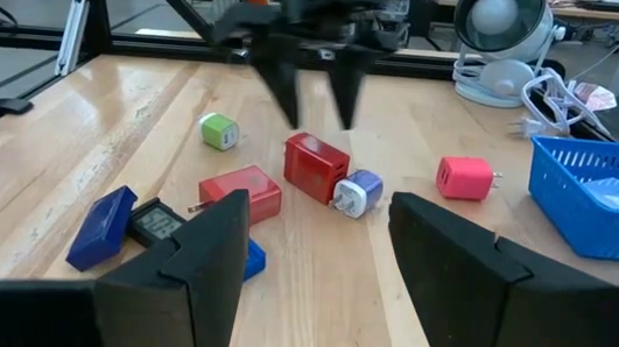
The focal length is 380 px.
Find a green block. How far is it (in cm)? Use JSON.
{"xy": [218, 127], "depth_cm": 40.5}
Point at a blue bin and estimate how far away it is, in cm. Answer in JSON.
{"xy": [607, 234], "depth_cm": 28.3}
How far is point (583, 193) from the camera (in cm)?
28.2
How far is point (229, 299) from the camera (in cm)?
8.2
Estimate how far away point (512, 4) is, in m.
0.508
